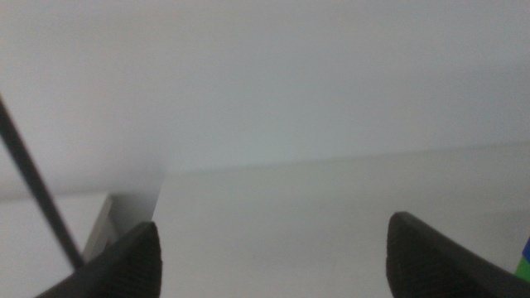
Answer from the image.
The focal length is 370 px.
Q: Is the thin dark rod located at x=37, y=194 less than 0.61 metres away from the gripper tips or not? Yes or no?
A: yes
